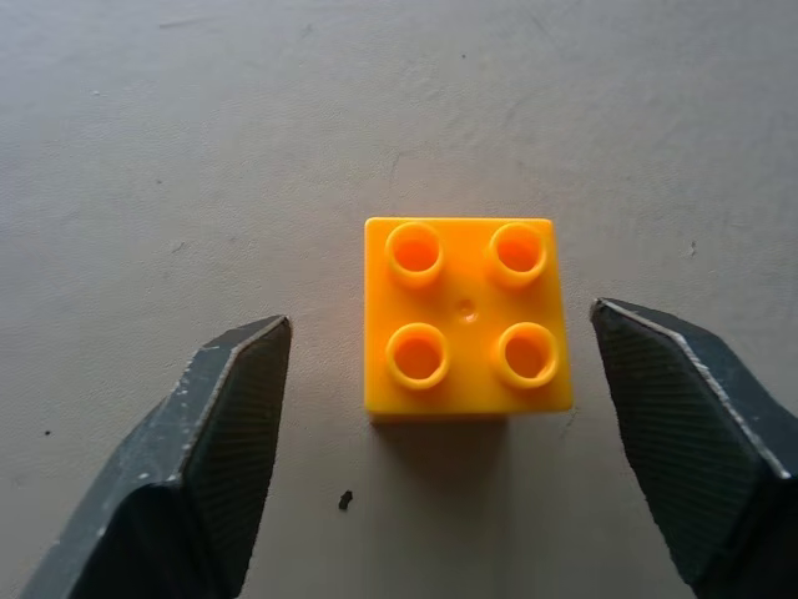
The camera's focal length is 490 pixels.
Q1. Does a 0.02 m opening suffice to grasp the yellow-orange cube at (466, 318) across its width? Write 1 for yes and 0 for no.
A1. 0

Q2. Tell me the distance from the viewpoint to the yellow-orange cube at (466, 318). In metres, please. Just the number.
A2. 0.09

